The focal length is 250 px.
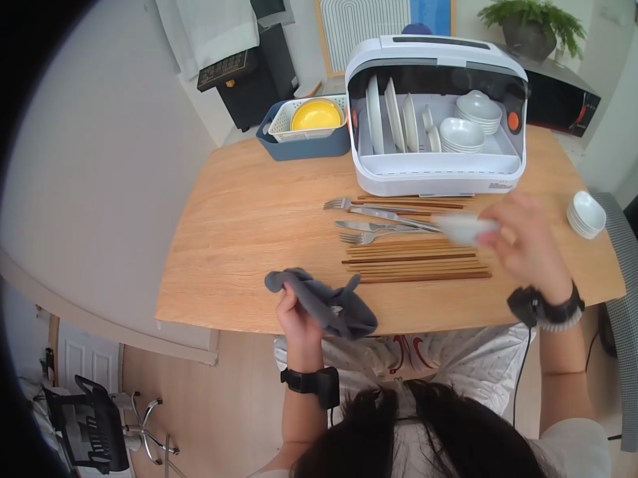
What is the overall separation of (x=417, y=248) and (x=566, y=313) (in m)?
0.285

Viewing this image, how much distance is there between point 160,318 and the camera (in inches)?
21.70

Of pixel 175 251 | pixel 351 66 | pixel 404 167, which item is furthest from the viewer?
pixel 175 251

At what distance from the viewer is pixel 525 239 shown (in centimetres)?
17.3

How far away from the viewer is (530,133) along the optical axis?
469 millimetres

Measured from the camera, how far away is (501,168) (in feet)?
1.365

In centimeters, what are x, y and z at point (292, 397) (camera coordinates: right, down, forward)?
(-5.6, 25.1, 33.6)

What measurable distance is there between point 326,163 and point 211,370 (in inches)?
55.58

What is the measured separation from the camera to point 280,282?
35.0 centimetres

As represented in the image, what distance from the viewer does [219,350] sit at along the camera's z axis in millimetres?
1327

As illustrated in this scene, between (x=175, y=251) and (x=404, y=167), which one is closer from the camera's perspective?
(x=404, y=167)

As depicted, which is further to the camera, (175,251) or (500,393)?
(175,251)

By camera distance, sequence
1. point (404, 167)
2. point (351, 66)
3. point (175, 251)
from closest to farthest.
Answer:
1. point (351, 66)
2. point (404, 167)
3. point (175, 251)

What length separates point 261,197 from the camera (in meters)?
0.605

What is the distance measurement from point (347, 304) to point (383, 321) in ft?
0.235

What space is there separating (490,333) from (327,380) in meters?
0.452

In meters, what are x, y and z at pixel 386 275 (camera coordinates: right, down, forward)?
(0.116, 0.063, 0.409)

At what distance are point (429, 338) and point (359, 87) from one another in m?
0.821

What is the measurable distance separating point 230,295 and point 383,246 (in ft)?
1.074

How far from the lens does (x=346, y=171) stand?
571mm

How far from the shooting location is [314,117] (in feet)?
1.977

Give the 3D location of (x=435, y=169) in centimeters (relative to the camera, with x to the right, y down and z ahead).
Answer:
(23.6, -15.1, 45.7)
